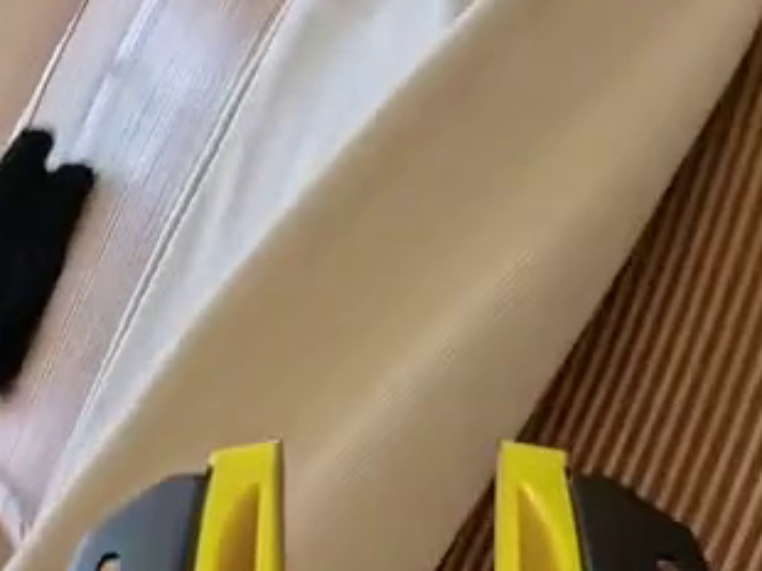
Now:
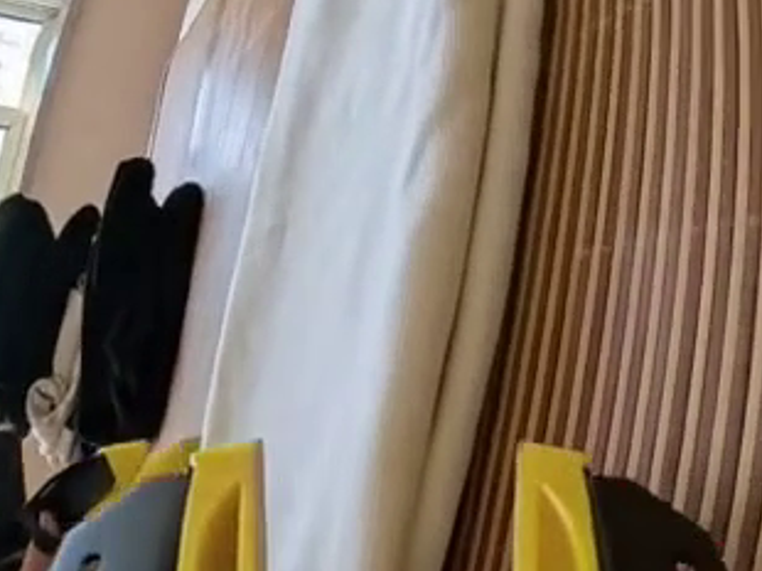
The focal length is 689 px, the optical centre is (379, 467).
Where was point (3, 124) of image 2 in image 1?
out of view
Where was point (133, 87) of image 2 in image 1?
out of view
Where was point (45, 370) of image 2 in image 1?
out of view
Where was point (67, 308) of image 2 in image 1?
out of view
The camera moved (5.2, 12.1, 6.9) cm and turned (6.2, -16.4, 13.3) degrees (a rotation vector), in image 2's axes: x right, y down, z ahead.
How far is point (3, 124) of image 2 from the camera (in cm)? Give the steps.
Same point in image 1: out of view, so can't triangulate
Estimated depth ≈ 180.2 cm
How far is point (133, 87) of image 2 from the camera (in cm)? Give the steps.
Same point in image 1: out of view, so can't triangulate
Estimated depth ≈ 175.8 cm
